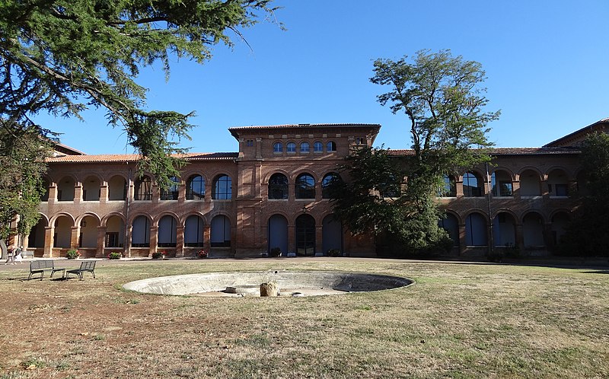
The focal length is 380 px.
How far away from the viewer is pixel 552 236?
106ft

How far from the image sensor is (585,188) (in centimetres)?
3069

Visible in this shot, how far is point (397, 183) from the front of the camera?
30609 millimetres

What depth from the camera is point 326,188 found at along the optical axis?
33.0 meters

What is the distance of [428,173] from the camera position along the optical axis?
97.0 feet

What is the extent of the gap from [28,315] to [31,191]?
93.1 feet

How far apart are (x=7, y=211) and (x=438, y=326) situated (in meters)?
32.9

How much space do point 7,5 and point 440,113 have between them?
92.3 feet

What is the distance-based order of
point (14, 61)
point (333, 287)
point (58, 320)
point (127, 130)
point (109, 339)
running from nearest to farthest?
point (109, 339) < point (58, 320) < point (14, 61) < point (127, 130) < point (333, 287)

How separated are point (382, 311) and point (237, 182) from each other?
26563 mm

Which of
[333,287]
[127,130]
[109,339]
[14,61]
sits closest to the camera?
[109,339]

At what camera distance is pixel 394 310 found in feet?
26.1

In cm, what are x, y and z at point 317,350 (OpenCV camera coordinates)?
(19, 224, 530)

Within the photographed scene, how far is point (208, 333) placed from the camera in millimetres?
6293

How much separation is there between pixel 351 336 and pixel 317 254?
26.0 m

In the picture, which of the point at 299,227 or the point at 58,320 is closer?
the point at 58,320

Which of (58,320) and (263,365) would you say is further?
(58,320)

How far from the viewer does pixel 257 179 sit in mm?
32844

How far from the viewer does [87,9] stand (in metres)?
7.19

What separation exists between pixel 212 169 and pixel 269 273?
18.9 metres

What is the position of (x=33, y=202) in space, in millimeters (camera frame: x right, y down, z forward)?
(-21800, 1009, 30547)

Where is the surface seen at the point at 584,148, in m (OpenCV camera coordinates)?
(22.01, -3.26, 29.92)

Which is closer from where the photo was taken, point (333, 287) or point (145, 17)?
point (145, 17)
